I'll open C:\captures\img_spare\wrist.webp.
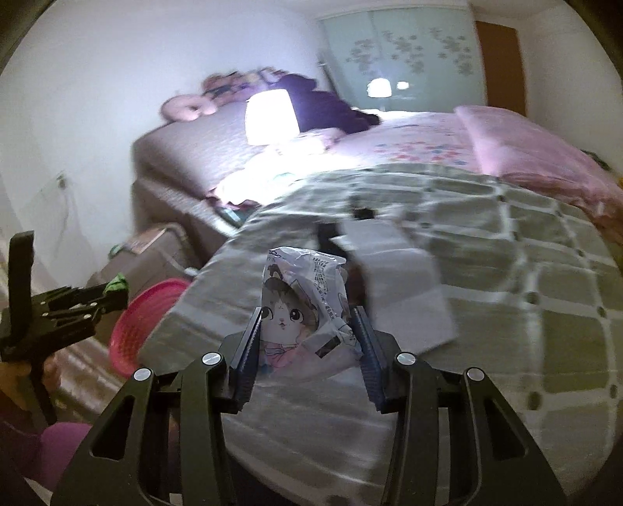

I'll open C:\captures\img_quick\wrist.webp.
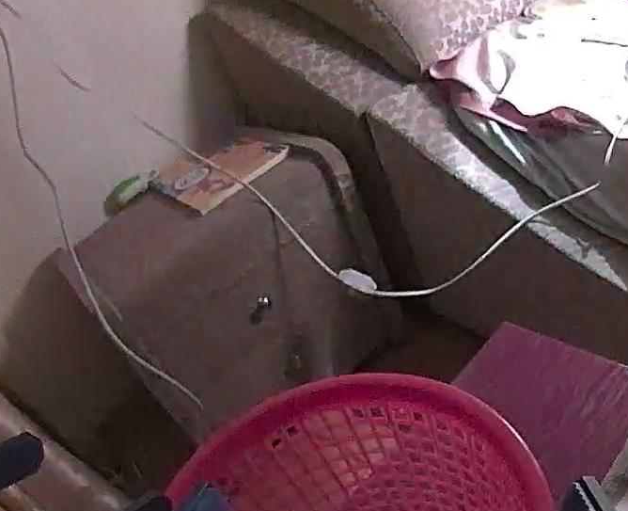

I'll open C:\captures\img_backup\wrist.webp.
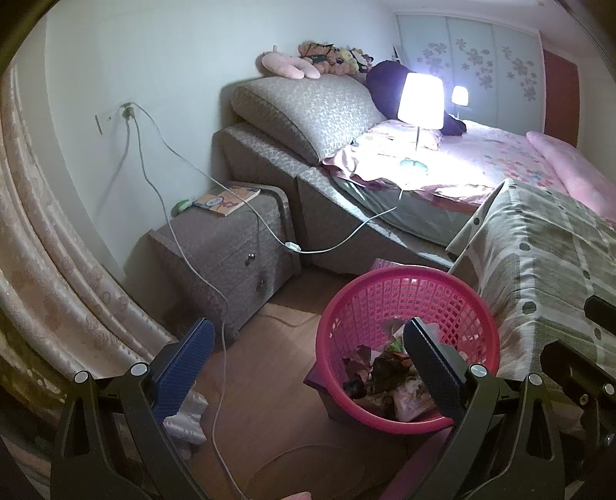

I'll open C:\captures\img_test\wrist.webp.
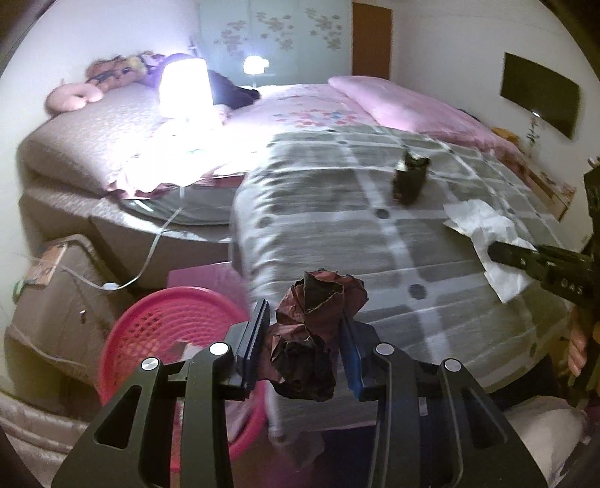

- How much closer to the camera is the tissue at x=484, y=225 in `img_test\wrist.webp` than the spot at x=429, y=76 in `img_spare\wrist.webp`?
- 211.6 cm
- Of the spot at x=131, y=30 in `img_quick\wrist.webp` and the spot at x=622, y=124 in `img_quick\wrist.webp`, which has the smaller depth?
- the spot at x=622, y=124 in `img_quick\wrist.webp`
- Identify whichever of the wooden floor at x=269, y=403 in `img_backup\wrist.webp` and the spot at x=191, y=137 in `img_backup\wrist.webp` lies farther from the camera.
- the spot at x=191, y=137 in `img_backup\wrist.webp`
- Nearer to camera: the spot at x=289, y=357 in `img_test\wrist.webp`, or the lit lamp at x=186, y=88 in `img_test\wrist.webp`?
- the spot at x=289, y=357 in `img_test\wrist.webp`
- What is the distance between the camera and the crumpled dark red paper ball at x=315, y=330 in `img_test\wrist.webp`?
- 9.6 cm
